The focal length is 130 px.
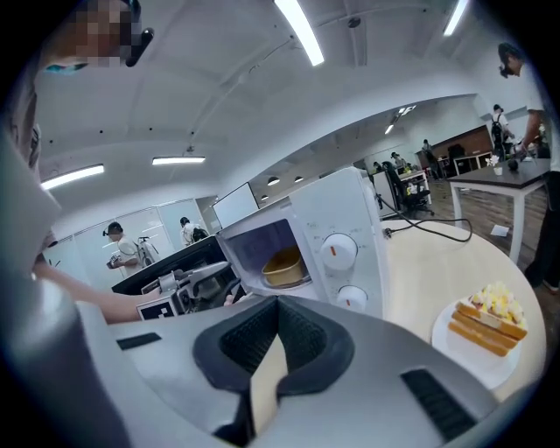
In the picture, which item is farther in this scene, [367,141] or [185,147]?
[367,141]

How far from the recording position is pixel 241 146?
3.067m

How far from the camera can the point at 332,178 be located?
123mm

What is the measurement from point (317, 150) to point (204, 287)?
3964 millimetres

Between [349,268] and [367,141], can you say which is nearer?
[349,268]

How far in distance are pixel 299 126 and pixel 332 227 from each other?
3.138 meters

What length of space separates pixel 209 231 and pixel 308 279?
410.6cm

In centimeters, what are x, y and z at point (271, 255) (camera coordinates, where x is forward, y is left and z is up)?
(54.0, 3.7, -11.8)

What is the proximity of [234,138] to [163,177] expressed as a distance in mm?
2168

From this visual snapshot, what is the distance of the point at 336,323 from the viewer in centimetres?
6.1

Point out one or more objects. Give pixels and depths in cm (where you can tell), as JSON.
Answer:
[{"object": "microwave", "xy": [337, 222], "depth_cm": 13.3}, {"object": "food container", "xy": [283, 266]}, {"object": "white plate", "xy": [451, 346]}]

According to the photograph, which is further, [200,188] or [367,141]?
[200,188]

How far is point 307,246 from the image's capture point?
0.200 m

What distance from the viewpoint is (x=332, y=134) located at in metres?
2.273

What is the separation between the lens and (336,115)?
2046 mm

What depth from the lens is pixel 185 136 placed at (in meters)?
2.166

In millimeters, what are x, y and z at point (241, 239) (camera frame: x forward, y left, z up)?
(453, 139, -41)

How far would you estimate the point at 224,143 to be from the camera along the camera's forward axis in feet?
9.926
